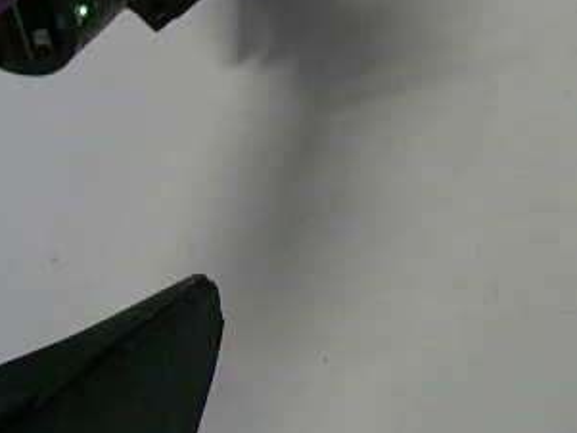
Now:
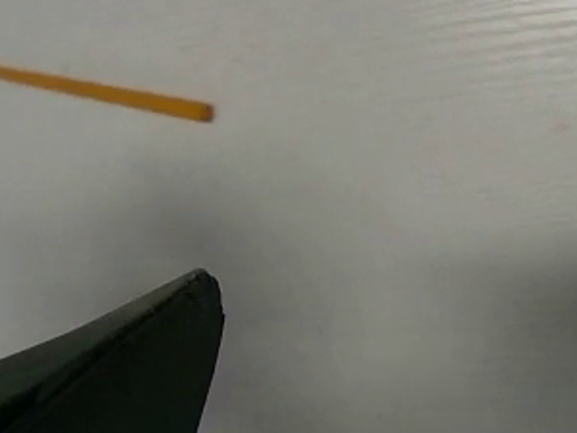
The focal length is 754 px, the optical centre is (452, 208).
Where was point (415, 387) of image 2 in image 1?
[393, 207]
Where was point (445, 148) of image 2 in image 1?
[433, 23]
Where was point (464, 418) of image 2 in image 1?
[422, 227]
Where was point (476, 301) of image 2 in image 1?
[439, 132]
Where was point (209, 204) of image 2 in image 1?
[290, 88]
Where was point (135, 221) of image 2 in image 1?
[244, 108]
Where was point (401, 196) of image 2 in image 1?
[403, 61]
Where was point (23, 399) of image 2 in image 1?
on the gripper
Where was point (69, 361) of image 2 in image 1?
on the gripper
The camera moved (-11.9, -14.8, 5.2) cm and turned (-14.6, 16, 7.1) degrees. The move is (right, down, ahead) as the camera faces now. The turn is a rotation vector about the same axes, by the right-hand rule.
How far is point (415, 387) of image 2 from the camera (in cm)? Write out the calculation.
Match in image 1: (393, 207)
Lens distortion: small
Corrected for the turn = (393, 207) rotated by (14.6, -16, -7.1) degrees = (152, 25)
Parallax in y = 25 - 387 = -362 px
Pixels from centre = 25 - 208 = -183 px
Depth = (focal length · move down - pixels from centre · move ahead) / parallax = (754 · (-14.8) - (-183) · 5.2) / (-362) = (-11159.2 - (-951.6)) / (-362) = -10207.6 / (-362) = 28.2 cm
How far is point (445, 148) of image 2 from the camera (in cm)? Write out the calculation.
Match in image 1: (433, 23)
Lens distortion: small
Corrected for the turn = (433, 23) rotated by (14.6, -16, -7.1) degrees = (160, -199)
Parallax in y = -199 - 148 = -347 px
Pixels from centre = -199 - 208 = -407 px
Depth = (focal length · move down - pixels from centre · move ahead) / parallax = (754 · (-14.8) - (-407) · 5.2) / (-347) = (-11159.2 - (-2116.4)) / (-347) = -9042.8 / (-347) = 26.1 cm
